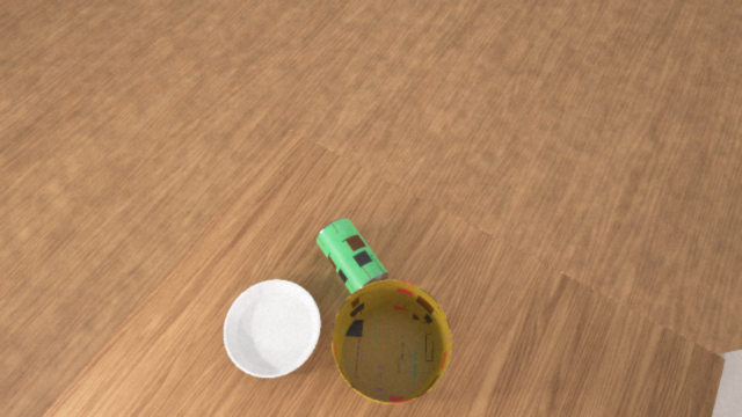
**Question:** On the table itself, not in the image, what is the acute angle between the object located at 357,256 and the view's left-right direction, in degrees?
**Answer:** around 56 deg

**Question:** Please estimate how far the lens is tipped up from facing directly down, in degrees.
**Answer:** around 27 deg

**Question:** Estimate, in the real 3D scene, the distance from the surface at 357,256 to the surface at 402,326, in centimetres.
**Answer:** around 13.3 cm

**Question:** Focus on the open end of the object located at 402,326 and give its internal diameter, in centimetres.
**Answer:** around 15.6 cm

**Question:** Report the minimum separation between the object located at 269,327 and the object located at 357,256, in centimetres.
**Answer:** around 5.4 cm

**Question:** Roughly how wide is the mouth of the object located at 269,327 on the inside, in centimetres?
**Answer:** around 14.1 cm

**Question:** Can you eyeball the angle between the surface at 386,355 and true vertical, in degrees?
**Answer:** around 90 deg

